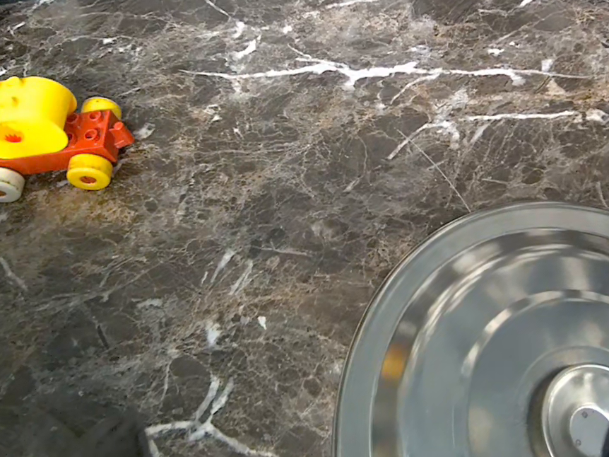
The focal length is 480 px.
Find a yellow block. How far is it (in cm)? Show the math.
Pixel: (15, 117)
Edge pixels: (7, 158), (28, 77)
Size in pixels = sqrt((28 - 7)^2 + (158 - 77)^2) = 84 px
Physical size ≈ 5.4 cm
Distance from the camera = focal length * physical size / size in pixels = 480 * 5.4 / 84 = 30.9 cm
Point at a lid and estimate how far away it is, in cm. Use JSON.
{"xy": [552, 317], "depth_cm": 26.9}
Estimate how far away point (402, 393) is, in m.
0.27
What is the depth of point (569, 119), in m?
0.36
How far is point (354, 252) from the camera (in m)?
0.31
